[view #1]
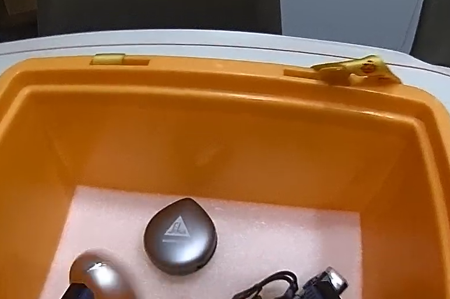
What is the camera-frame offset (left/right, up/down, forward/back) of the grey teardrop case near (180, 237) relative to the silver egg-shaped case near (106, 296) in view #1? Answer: right 1.6 in, up 1.1 in, forward 2.4 in
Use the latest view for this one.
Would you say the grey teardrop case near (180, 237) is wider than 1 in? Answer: yes
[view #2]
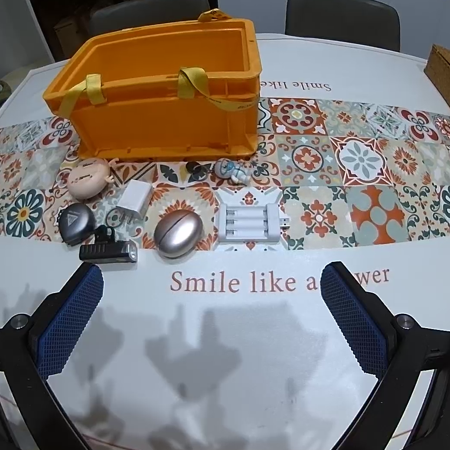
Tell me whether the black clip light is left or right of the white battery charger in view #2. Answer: left
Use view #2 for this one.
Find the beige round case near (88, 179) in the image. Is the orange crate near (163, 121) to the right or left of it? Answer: right
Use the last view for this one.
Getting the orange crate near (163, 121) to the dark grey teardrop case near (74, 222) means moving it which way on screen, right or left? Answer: left
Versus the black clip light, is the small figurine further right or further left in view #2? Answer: right
